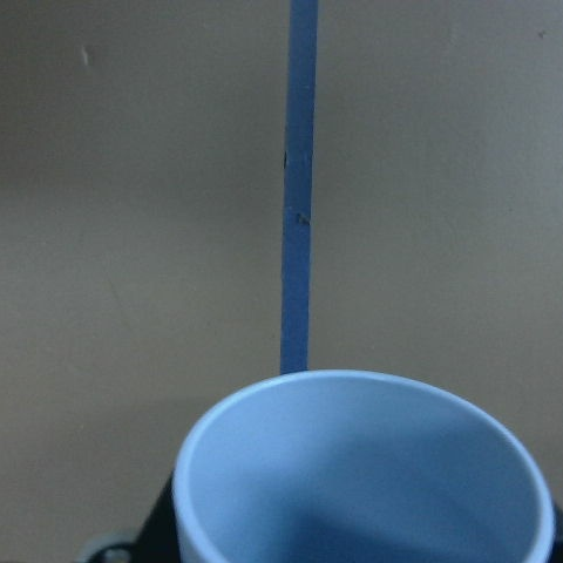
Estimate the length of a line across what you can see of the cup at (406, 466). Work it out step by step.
Actual span ≈ 8.5 cm
Endpoints: (176, 466), (536, 466)
Span in pixels = 536 − 176 = 360 px
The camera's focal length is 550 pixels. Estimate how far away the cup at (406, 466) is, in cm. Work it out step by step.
Depth = focal length × actual span ÷ span in pixels = 550 × 8.5 ÷ 360 = 13.0 cm
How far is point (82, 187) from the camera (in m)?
0.186
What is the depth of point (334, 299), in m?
0.199
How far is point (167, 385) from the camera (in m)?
0.191
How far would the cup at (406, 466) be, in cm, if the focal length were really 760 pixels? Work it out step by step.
Depth = focal length × actual span ÷ span in pixels = 760 × 8.5 ÷ 360 = 17.9 cm
